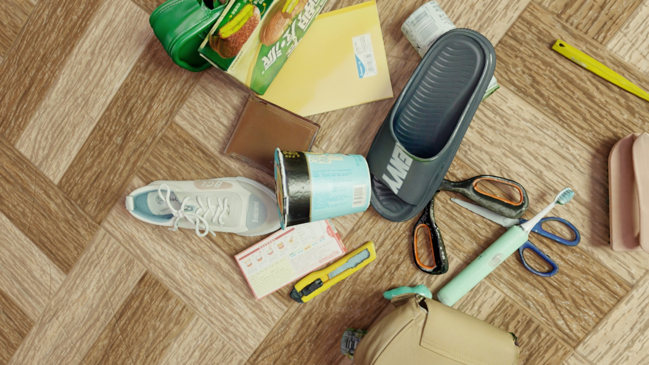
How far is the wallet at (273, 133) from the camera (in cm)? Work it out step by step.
Edges: (238, 117), (310, 150)
Real size across the line of sight ≈ 11.7 cm
Size in the image = √((310 - 238)² + (150 - 117)²) = 79 px
Focal length ≈ 470 px
Distance from the camera = focal length · real size / size in the image = 470 · 11.7 / 79 = 69.6 cm
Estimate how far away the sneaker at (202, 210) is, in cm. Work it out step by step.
Edges: (125, 208), (277, 205)
Real size across the line of sight ≈ 22.6 cm
Size in the image = √((277 - 125)² + (208 - 205)²) = 152 px
Distance from the camera = focal length · real size / size in the image = 470 · 22.6 / 152 = 69.9 cm
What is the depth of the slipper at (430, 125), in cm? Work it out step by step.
Edges: (473, 30), (380, 215)
Real size across the line of sight ≈ 26.4 cm
Size in the image = √((473 - 380)² + (215 - 30)²) = 207 px
Distance from the camera = focal length · real size / size in the image = 470 · 26.4 / 207 = 59.9 cm
